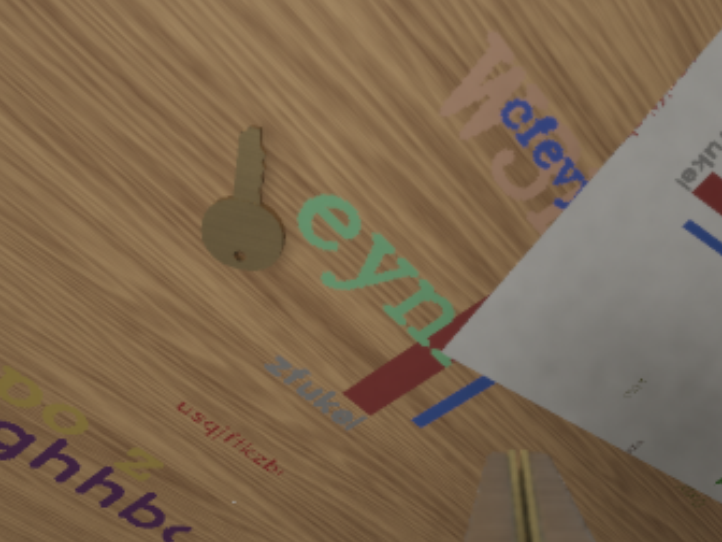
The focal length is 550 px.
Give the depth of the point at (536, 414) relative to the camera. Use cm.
20.9 centimeters.
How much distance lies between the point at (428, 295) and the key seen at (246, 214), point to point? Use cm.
6.4 centimeters.
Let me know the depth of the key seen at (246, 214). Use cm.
17.9 centimeters.
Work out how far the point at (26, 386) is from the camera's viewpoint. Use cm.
23.8 centimeters.
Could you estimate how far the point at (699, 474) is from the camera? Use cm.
21.4 centimeters.
